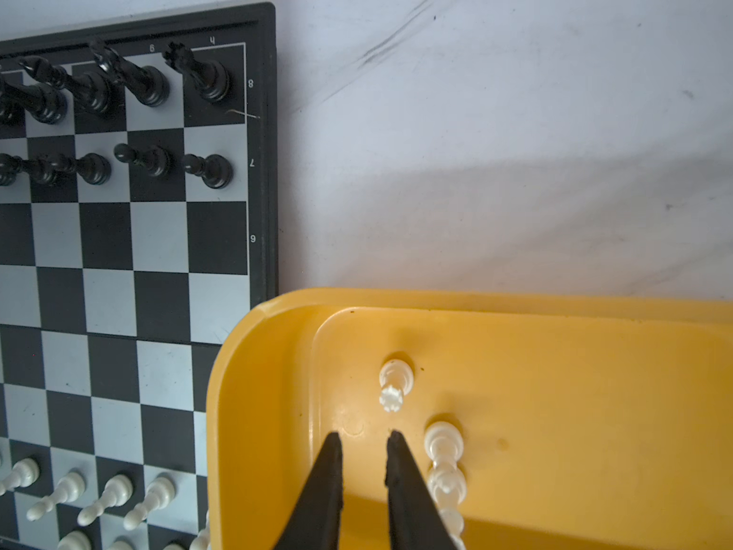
Would a gripper moving from the black pawn near (214, 168) to the white pawn near (72, 486) need to go leftward in the frame?
yes
Suppose a caption reads 'the black pawn near (214, 168) appears on the right side of the white pawn near (72, 486)'. Is the caption in error?
no
Which way should the camera pan to bring the yellow tray near (640, 417) to the middle of the frame: right or left?
right
